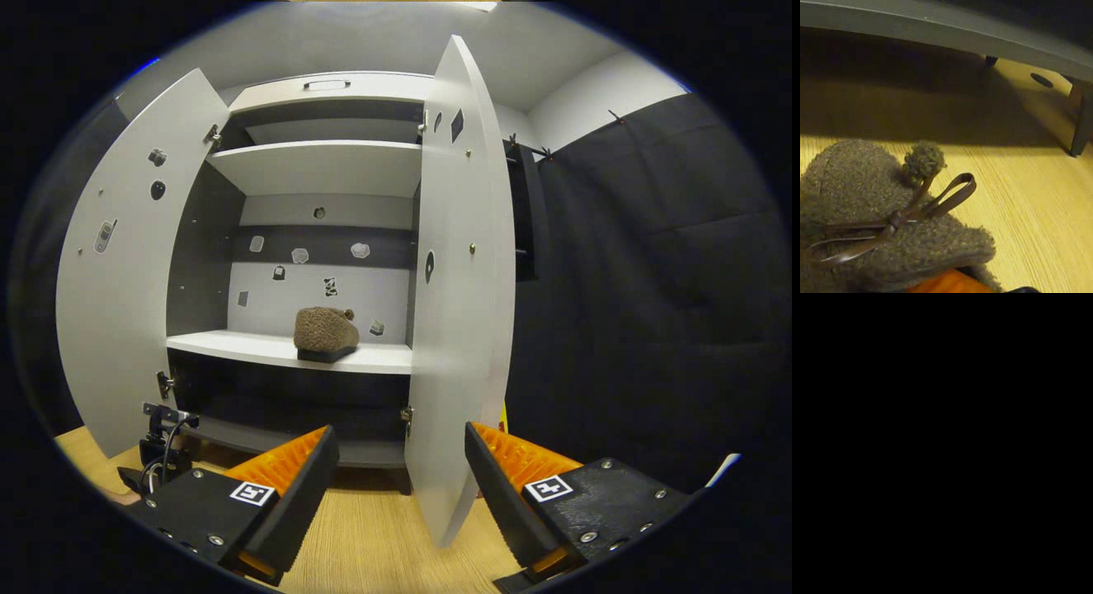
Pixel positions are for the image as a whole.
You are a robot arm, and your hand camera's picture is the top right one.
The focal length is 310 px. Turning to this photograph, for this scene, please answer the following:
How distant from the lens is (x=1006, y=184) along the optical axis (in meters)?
0.282

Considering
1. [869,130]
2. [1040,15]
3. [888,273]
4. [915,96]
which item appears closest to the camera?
[888,273]

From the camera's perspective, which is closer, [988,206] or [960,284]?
[960,284]

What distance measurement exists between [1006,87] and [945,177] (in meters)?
0.262

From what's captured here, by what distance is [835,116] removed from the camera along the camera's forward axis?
244mm

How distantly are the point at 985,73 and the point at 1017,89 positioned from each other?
0.192 ft

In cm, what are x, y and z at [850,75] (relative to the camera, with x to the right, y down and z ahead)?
(-10.1, -8.6, 30.2)

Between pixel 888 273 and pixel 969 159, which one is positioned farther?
pixel 969 159

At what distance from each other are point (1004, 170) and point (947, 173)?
6.9 cm

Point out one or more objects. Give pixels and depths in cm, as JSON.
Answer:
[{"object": "shoe cabinet", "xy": [852, 13], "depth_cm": 14.3}]

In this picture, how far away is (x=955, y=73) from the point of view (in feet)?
1.377

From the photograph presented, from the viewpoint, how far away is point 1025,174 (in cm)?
30.8

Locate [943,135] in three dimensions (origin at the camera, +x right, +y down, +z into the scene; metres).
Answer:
(-0.003, -0.012, 0.295)

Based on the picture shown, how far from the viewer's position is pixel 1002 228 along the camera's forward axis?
24.1 cm

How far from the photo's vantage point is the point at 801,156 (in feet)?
0.644

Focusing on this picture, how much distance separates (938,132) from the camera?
293 mm

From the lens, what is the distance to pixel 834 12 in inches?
5.41

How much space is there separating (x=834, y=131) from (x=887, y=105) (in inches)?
3.00
